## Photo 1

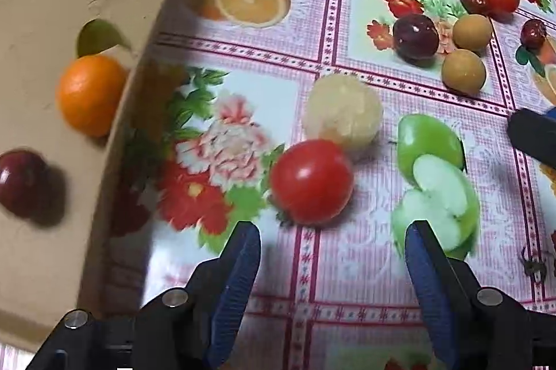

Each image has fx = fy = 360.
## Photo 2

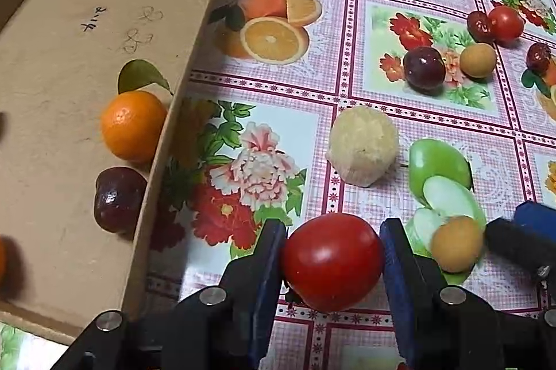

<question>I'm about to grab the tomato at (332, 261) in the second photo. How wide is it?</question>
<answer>3.2 centimetres</answer>
